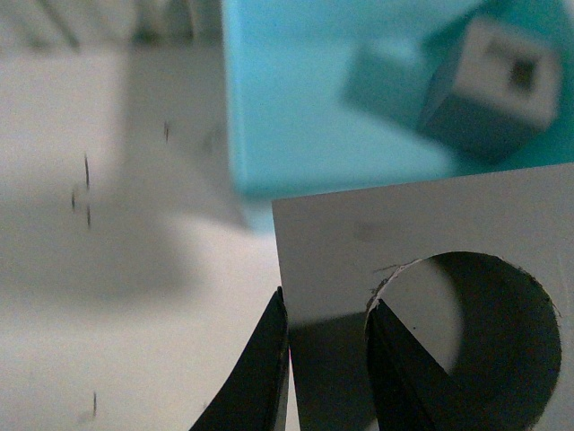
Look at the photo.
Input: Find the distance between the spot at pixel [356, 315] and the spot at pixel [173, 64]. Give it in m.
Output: roughly 0.330 meters
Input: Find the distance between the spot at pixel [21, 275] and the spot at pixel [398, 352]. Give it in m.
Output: roughly 0.307 meters
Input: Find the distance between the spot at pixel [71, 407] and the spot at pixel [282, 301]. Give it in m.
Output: roughly 0.249 meters
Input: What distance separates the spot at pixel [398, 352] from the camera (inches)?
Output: roughly 3.0 inches
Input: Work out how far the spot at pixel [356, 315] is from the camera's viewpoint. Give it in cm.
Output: roughly 9.0 centimeters
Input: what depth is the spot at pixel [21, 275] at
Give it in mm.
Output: roughly 277 millimeters
